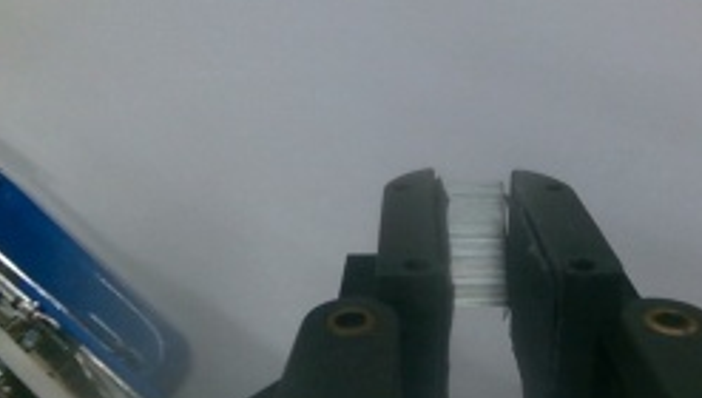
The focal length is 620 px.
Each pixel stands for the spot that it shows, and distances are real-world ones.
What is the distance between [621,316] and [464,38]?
162 mm

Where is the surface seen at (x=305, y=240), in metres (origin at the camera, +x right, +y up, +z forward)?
(-0.012, -0.012, 0.180)

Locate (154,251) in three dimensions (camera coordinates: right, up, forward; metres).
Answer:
(-0.056, -0.015, 0.186)

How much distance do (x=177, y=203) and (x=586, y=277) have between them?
0.147 metres

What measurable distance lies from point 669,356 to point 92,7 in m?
0.251

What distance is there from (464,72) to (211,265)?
102 millimetres

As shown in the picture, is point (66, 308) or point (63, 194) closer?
point (66, 308)

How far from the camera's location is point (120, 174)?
20.3 cm

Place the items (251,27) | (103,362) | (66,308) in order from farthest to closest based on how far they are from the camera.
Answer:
(251,27) > (66,308) > (103,362)

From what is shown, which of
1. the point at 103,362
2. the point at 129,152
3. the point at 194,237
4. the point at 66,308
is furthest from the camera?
the point at 129,152

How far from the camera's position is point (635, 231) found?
16.5 centimetres

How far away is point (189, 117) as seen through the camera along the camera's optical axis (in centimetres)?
21.2

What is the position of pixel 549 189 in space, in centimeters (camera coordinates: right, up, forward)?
(3.1, 0.2, 9.4)

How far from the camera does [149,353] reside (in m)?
0.157

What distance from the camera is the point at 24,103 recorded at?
22.8 centimetres

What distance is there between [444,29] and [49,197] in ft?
0.462

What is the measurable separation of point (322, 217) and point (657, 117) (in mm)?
108

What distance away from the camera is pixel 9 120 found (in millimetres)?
224

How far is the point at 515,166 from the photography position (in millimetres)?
183

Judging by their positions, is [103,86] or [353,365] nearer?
[353,365]

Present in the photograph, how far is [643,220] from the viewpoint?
6.55 inches

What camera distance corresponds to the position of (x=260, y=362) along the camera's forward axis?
0.163 m

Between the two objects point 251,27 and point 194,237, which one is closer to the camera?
point 194,237
